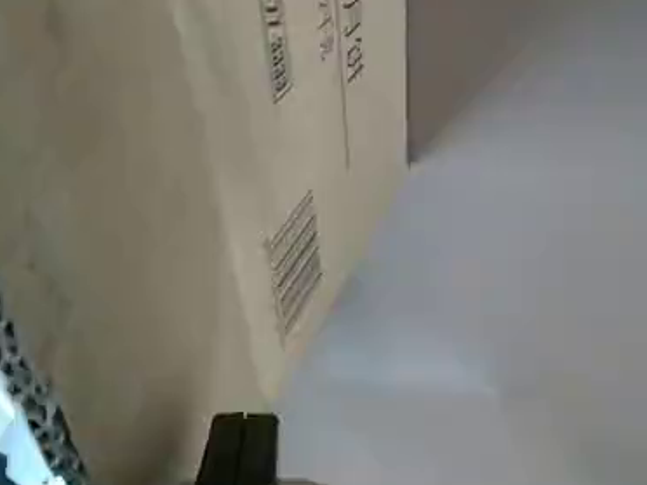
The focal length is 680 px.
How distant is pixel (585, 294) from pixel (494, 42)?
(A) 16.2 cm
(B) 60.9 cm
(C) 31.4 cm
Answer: A
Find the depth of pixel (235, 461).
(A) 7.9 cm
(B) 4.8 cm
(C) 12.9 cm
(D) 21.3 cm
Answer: C
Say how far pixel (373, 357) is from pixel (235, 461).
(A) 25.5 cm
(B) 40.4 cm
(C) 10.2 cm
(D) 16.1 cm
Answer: B
